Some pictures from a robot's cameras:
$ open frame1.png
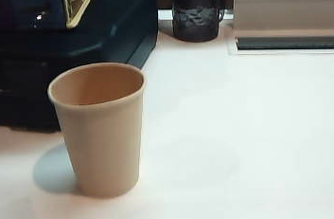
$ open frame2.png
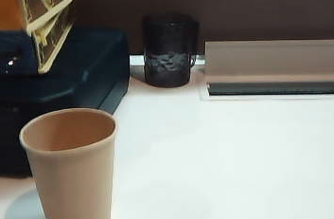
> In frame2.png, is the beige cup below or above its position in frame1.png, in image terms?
below
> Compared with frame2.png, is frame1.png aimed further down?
yes
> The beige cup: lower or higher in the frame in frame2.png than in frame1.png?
lower
